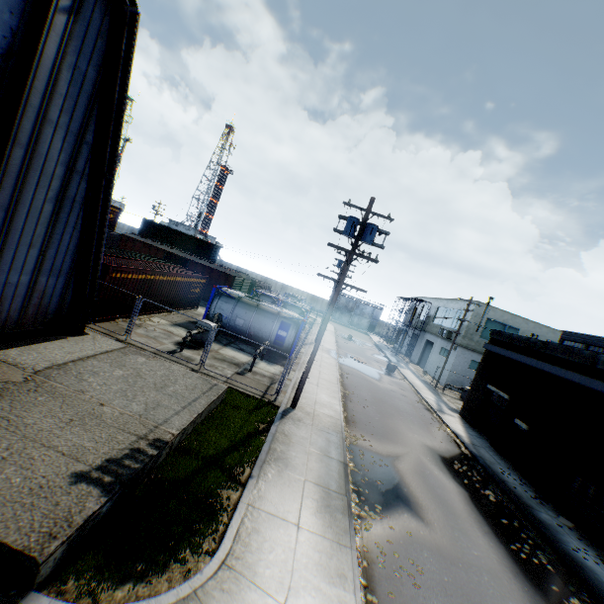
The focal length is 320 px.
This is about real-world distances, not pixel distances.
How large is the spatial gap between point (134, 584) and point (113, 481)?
5.95 ft

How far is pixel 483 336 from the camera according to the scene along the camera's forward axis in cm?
3362

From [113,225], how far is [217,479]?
132 feet

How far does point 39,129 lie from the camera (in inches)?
335

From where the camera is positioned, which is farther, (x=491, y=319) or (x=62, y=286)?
(x=491, y=319)

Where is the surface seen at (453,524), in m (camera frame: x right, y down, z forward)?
(4.95, 7.27, 10.32)

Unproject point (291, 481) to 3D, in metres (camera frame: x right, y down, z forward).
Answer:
(-0.31, 5.17, 9.13)

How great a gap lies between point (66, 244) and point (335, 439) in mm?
12040

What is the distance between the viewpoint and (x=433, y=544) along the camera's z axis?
9.03 m

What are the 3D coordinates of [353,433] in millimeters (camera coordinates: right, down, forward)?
(2361, 6007, 14476)

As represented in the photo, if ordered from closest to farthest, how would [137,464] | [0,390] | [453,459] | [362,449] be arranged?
[137,464] → [0,390] → [362,449] → [453,459]

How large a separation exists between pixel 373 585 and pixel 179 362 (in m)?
11.1

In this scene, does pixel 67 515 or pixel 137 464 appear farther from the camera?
pixel 137 464

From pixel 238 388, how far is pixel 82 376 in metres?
6.13

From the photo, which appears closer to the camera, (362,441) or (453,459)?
(362,441)

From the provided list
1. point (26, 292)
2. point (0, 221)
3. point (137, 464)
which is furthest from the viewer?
point (26, 292)

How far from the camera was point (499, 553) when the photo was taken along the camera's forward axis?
31.9 feet

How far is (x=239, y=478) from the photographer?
28.2 ft

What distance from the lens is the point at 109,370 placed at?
1059 cm

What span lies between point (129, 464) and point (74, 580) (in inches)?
80.5

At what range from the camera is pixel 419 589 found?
732 cm

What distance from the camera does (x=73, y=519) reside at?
17.5 ft

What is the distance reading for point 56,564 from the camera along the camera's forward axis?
5032 mm
